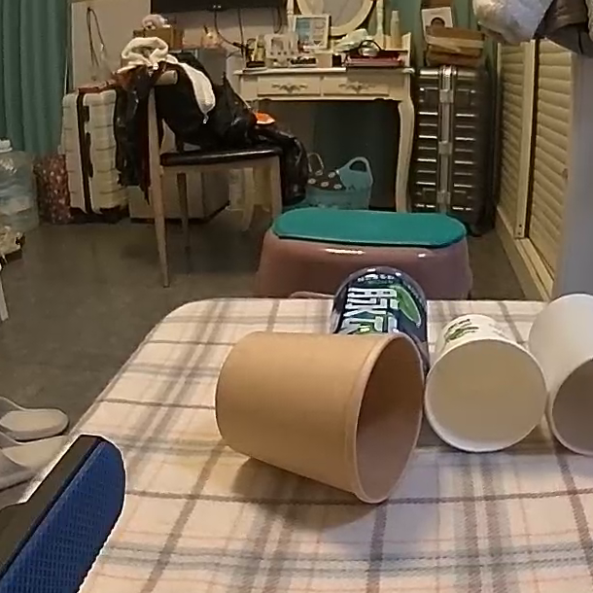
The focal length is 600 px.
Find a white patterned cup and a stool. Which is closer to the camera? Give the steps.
White patterned cup: pixel (482, 396), depth ≈ 33.5 cm
Stool: pixel (366, 245), depth ≈ 88.3 cm
Compare the depths: 33.5 < 88.3
Answer: white patterned cup
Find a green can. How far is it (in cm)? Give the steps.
Position in the image: (380, 303)
Edges: (337, 291), (428, 323)
Apparent size = √((428 − 337)² + (323 − 291)²) = 96 px
Actual size ≈ 6.6 cm
Distance = focal length × actual size ÷ apparent size = 600 × 6.6 ÷ 96 = 41.2 cm
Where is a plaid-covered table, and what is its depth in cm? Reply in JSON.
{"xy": [390, 580], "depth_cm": 24.7}
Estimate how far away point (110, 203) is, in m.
2.689
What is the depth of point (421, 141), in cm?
242.9
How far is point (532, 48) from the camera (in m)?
1.932
